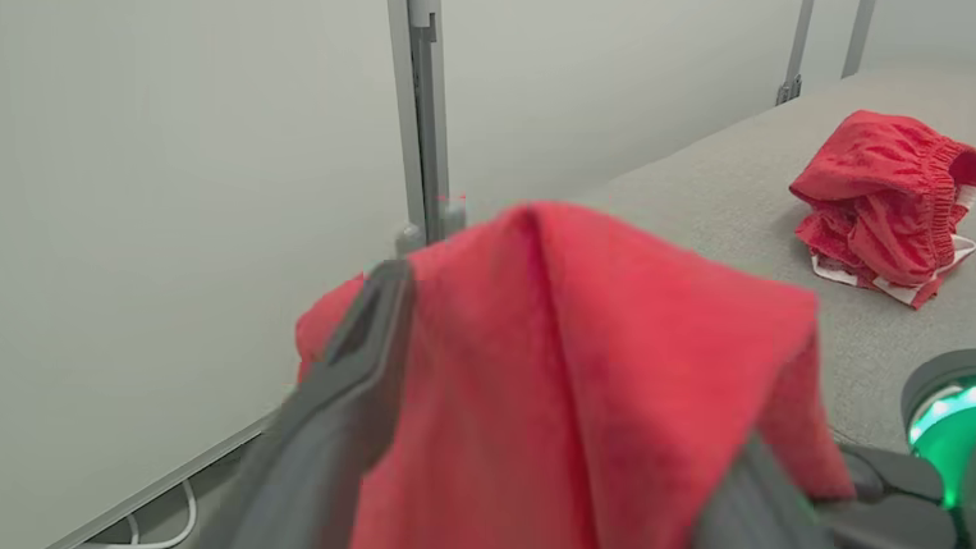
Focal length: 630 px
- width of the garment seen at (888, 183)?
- 4.6 in wide.
